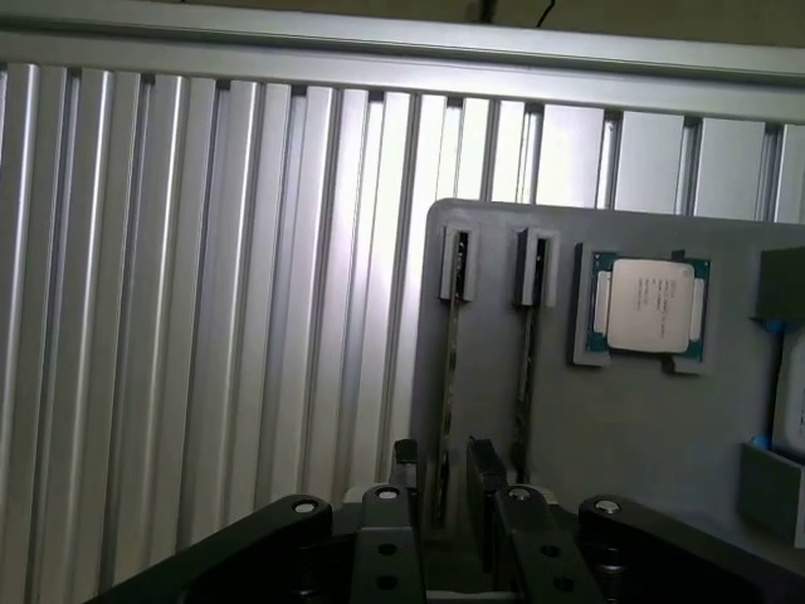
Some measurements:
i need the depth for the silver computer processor 22.5 cm
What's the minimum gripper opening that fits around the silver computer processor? 3.8 cm
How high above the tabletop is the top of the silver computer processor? 2.2 cm
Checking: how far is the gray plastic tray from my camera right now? 23.9 cm
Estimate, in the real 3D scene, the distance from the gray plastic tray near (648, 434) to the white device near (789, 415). 5.9 cm
